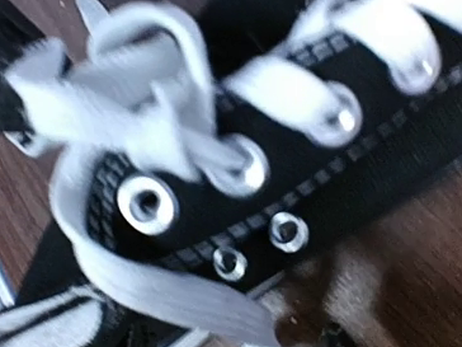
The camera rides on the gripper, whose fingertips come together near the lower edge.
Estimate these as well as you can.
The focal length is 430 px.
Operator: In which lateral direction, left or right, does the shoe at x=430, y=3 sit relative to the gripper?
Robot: right
